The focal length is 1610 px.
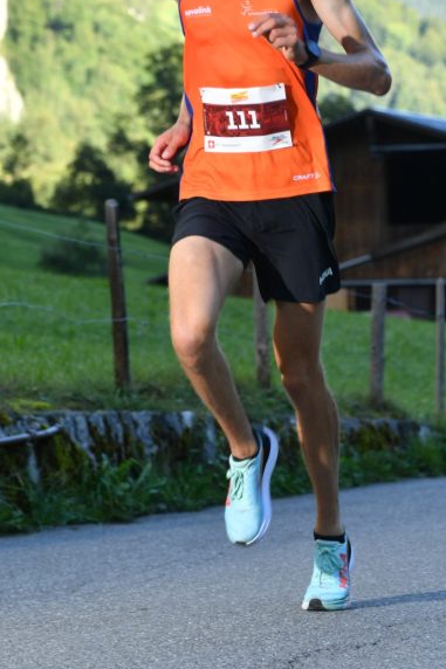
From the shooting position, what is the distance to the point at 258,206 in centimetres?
534

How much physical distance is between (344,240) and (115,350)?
36565 millimetres

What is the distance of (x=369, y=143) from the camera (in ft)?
150

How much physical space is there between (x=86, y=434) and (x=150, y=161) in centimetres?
336

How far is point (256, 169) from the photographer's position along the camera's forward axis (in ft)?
17.6

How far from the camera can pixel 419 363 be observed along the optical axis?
2860 cm

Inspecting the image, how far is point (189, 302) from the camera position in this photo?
527 centimetres

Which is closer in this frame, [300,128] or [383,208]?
[300,128]

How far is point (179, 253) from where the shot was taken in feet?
17.5

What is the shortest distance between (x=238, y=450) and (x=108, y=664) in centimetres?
129

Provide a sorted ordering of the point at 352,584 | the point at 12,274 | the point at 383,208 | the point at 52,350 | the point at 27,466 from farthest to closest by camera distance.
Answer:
the point at 383,208
the point at 12,274
the point at 52,350
the point at 27,466
the point at 352,584

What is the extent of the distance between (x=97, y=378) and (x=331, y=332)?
64.2ft

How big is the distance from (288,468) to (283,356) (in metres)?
5.78

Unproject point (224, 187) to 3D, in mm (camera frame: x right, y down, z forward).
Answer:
(4, -493, 5394)

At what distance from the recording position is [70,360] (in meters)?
14.6

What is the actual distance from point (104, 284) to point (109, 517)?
97.3 feet

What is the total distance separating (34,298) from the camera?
30.0 metres

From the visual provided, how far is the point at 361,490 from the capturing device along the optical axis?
11.2 meters

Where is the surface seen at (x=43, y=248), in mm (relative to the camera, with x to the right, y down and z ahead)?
(-4900, -2350, 43945)

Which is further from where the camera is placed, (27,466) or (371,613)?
(27,466)

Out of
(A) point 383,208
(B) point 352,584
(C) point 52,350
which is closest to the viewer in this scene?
(B) point 352,584

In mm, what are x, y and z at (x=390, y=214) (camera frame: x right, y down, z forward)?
(4825, -3455, 46343)

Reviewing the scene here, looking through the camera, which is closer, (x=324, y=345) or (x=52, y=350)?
(x=52, y=350)
